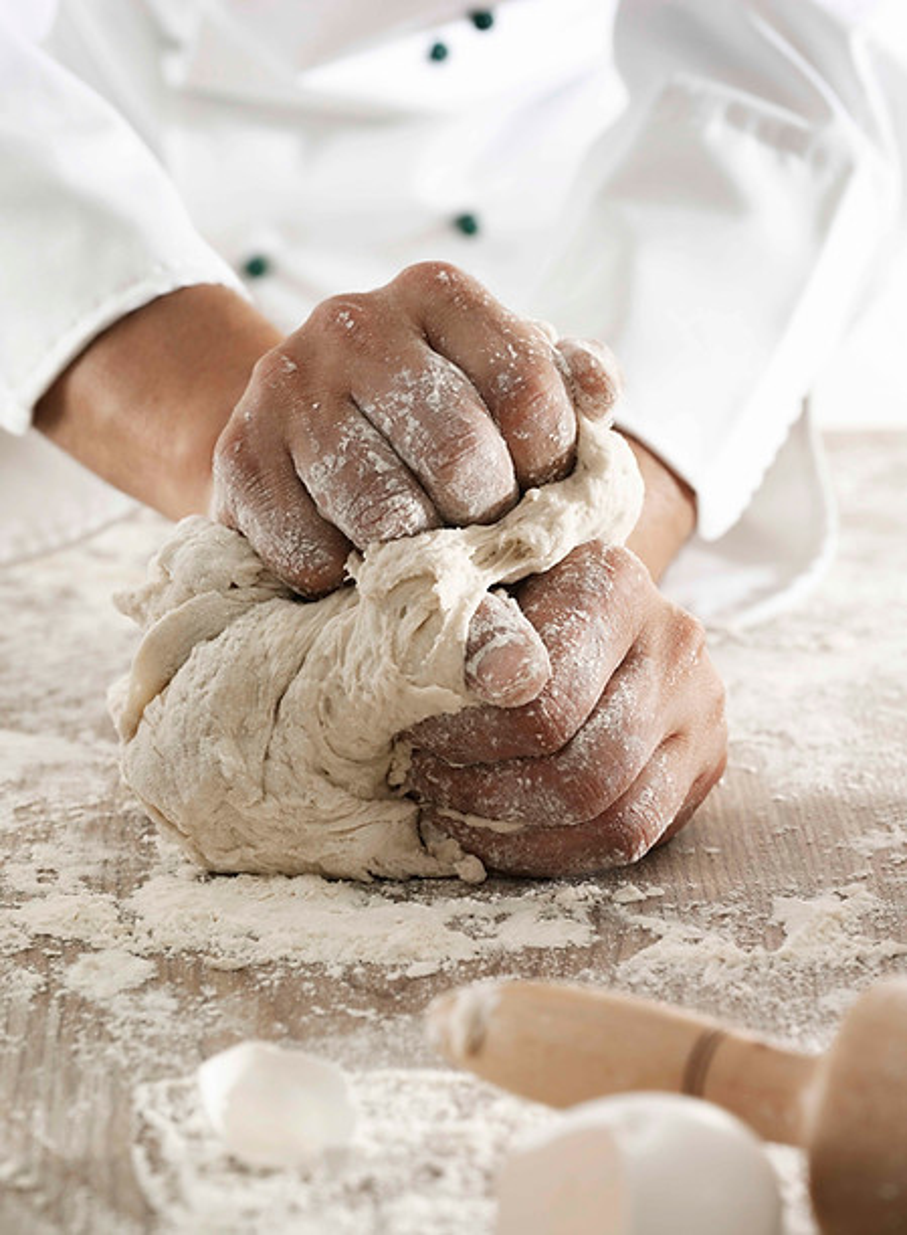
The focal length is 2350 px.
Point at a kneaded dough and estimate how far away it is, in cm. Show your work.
Pixel: (326, 680)
Opposite edges: (144, 805), (633, 461)
Span in the image = √((633 - 144)² + (805 - 461)²) = 598 px
Physical span ≈ 14.0 cm
Distance from the camera = focal length × physical span / span in the image = 2350 × 14.0 / 598 = 55.0 cm
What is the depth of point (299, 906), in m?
0.549
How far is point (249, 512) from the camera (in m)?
0.551
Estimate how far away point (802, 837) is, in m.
0.593
